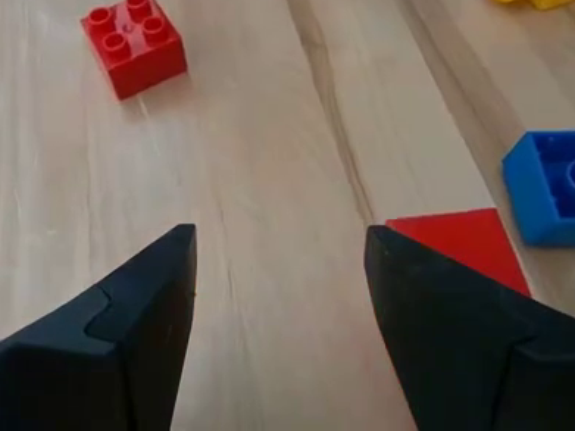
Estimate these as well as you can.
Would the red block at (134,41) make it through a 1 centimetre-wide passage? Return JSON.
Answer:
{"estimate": false}
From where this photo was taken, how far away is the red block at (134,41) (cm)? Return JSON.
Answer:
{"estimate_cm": 18.4}
